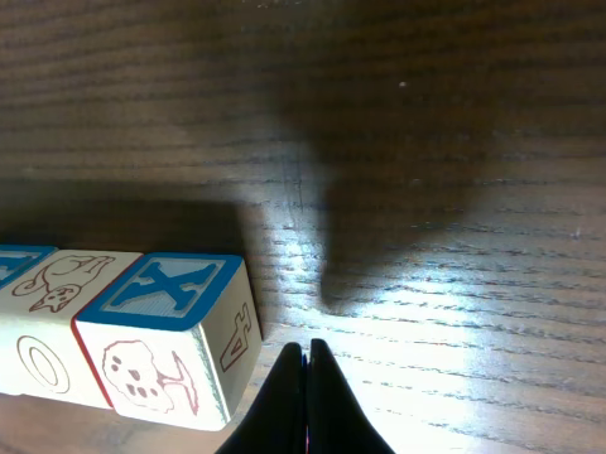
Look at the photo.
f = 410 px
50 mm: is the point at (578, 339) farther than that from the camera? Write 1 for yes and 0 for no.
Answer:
1
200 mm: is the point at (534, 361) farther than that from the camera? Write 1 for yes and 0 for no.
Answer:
0
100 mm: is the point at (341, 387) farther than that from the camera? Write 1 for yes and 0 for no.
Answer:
0
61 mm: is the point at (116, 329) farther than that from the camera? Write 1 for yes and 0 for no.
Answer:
1
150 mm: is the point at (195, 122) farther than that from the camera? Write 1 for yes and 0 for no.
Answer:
0
